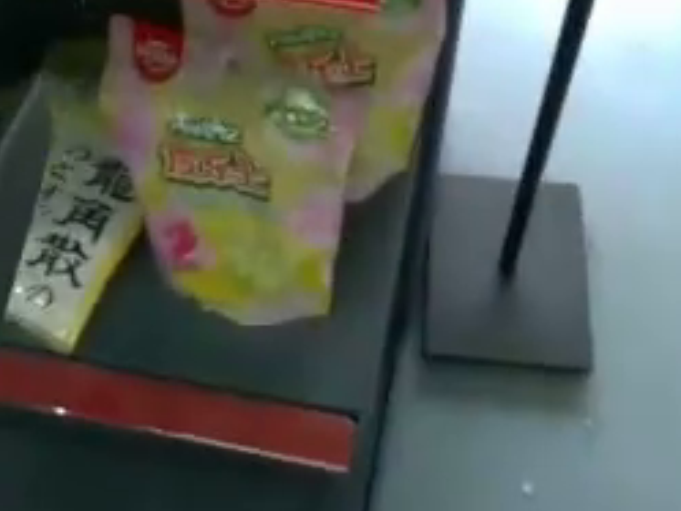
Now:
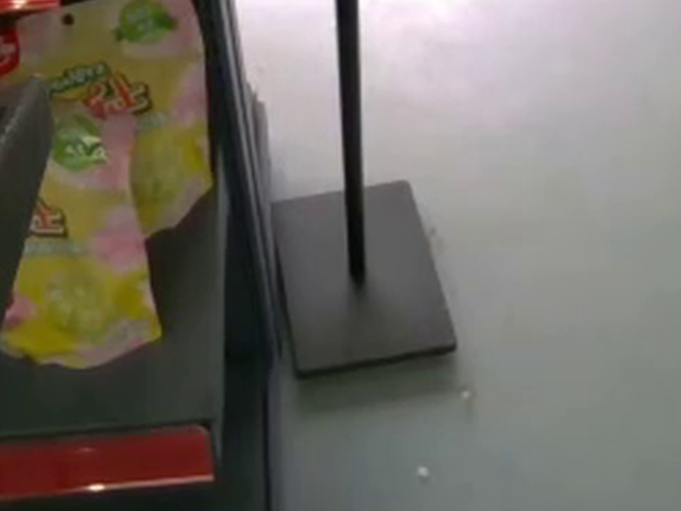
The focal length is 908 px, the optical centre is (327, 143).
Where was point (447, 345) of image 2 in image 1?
[582, 367]
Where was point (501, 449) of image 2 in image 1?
[615, 487]
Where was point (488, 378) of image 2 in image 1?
[617, 410]
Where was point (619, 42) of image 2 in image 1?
out of view
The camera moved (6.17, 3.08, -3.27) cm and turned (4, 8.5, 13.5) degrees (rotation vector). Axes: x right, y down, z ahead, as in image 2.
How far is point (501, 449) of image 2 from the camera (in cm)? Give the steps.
Same point in image 1: (615, 487)
Lens distortion: small
Without the rotation = (615, 487) rotated by (-4, -8.5, -13.5) degrees = (556, 484)
Parallax in x = 556 − 501 = 55 px
Pixels from centre = 556 − 327 = 229 px
Depth = (focal length × move right − pixels from centre × move ahead) ÷ parallax = (908 × 6.17 − 229 × (-3.27)) ÷ 55 = (5602.36 − (-748.83)) ÷ 55 = 6351.19 ÷ 55 = 115.5 cm
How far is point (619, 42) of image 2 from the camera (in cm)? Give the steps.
Same point in image 1: out of view, so can't triangulate
Depth by eye ≈ 160.7 cm
